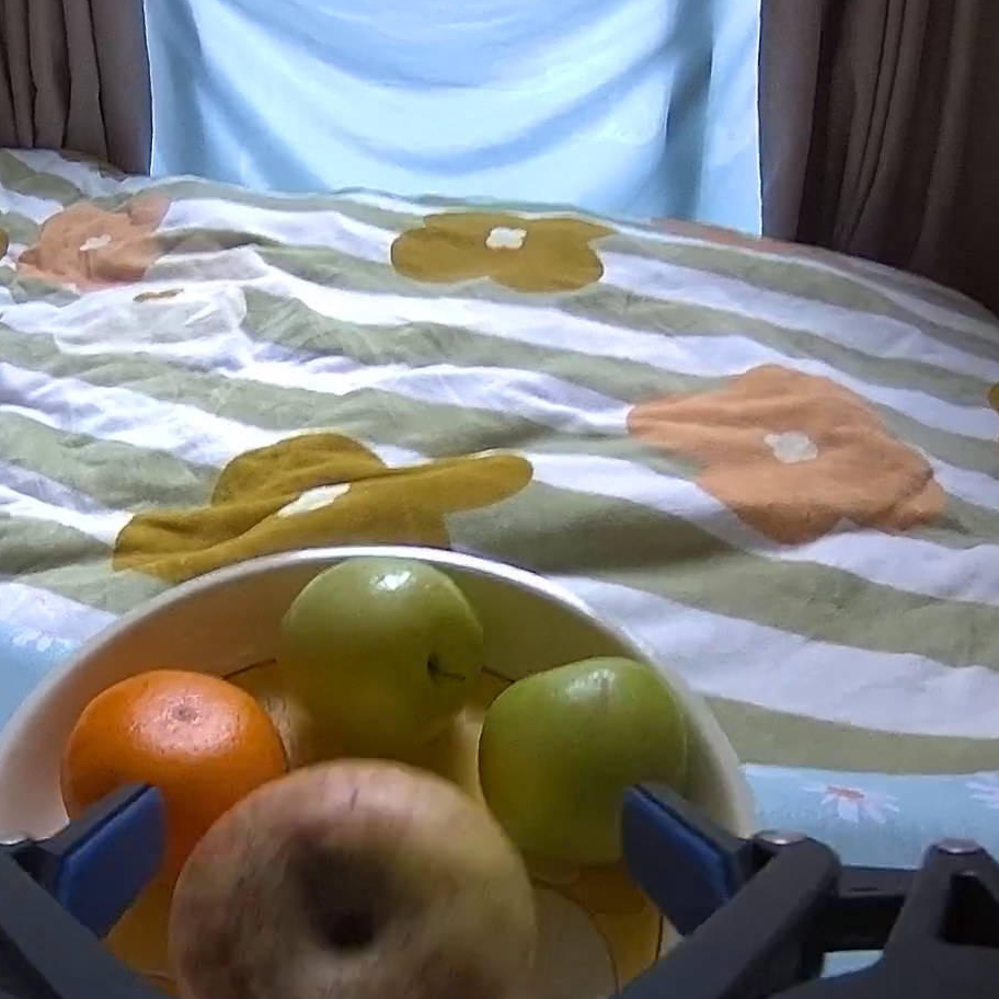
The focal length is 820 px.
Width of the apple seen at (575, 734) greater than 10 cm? No.
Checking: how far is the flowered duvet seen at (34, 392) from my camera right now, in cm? 78.5 cm.
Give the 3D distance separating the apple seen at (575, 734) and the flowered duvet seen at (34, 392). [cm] 77.2 cm.
